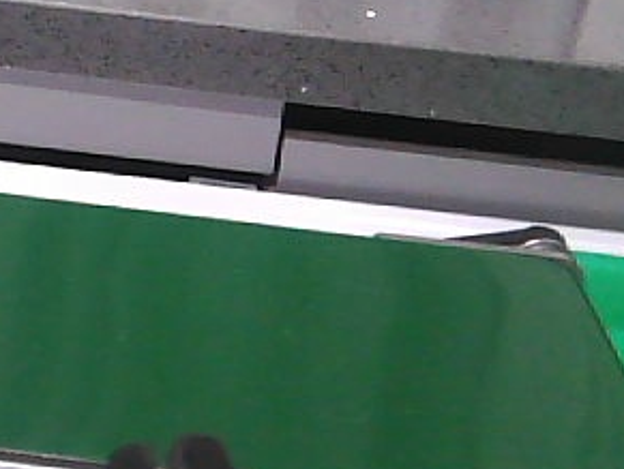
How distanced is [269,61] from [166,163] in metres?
0.091

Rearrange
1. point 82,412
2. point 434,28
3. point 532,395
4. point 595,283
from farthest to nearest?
point 434,28, point 595,283, point 532,395, point 82,412

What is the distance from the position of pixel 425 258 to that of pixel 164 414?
0.143 metres

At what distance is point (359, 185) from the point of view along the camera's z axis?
2.015 feet

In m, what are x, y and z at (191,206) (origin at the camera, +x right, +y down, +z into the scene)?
(-0.065, -0.015, 0.571)

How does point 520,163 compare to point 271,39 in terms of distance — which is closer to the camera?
point 271,39

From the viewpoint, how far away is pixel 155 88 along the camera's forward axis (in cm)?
57.3

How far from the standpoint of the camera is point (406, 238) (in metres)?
0.418

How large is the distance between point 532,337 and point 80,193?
28.5 centimetres

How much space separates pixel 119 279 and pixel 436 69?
0.263 meters

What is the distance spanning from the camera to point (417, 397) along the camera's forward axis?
1.065ft

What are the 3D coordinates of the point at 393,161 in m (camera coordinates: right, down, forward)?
(0.045, -0.041, 0.607)

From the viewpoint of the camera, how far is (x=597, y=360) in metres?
0.360

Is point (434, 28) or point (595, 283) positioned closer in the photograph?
point (595, 283)

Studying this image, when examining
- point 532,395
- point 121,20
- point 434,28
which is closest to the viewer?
point 532,395

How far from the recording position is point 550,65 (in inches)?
22.23

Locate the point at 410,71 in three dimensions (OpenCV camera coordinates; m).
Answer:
(0.050, -0.085, 0.563)

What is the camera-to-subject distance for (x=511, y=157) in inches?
24.08

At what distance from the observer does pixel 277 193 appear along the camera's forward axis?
0.602m

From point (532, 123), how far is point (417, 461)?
31.7 centimetres

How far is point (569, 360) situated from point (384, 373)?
2.53 inches

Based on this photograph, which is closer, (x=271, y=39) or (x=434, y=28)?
(x=271, y=39)

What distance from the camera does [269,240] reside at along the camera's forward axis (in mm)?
398
